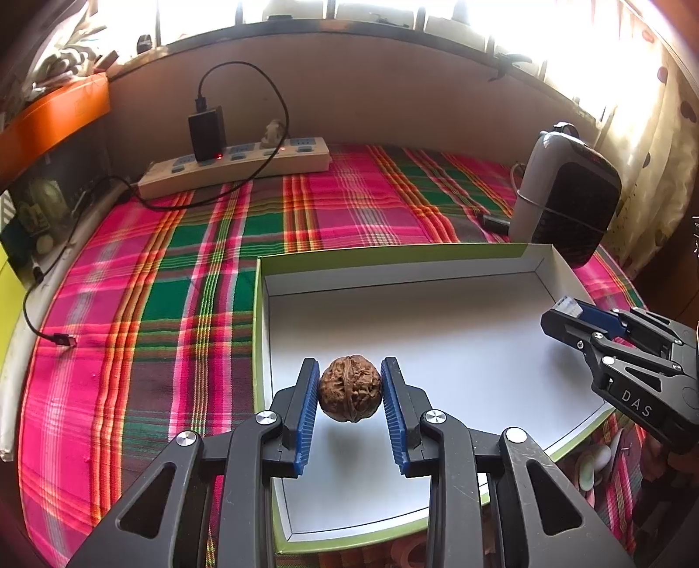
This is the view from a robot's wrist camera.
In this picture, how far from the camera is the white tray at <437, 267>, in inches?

Roughly 7.2 in.

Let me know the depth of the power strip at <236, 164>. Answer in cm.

Roughly 27.1 cm.

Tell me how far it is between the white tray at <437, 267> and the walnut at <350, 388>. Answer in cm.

Roughly 11.5 cm.

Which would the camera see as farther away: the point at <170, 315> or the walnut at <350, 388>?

The point at <170, 315>.

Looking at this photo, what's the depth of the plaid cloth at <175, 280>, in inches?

Roughly 7.0 in.

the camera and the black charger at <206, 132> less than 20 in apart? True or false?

True.

